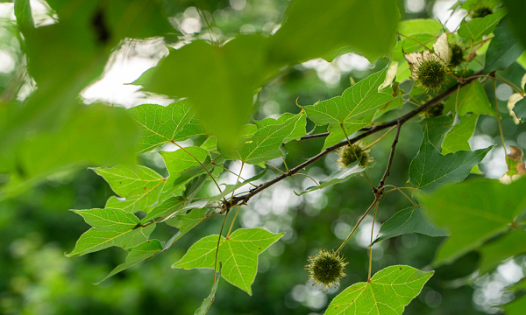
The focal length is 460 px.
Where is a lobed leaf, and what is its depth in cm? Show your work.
Pixel: (231, 255)
Opposite edges: (172, 265), (282, 235)
Size in the image = √((282 - 172)² + (265 - 235)²) = 114 px
Physical size ≈ 8.5 cm
Distance from the camera = focal length · physical size / size in the image = 460 · 8.5 / 114 = 34.3 cm
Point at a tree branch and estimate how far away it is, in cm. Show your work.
Pixel: (356, 139)
Opposite edges: (228, 206), (479, 73)
Size in the image = √((479 - 228)² + (206 - 73)²) = 284 px
Physical size ≈ 20.6 cm
Distance from the camera = focal length · physical size / size in the image = 460 · 20.6 / 284 = 33.4 cm
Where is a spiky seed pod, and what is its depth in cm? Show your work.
Pixel: (326, 269)
Opposite edges: (316, 255), (338, 285)
Size in the image = √((338 - 316)² + (285 - 255)²) = 37 px
Physical size ≈ 3.1 cm
Distance from the camera = focal length · physical size / size in the image = 460 · 3.1 / 37 = 38.5 cm
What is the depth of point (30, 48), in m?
0.141
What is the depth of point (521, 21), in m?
0.136
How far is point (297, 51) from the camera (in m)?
0.136
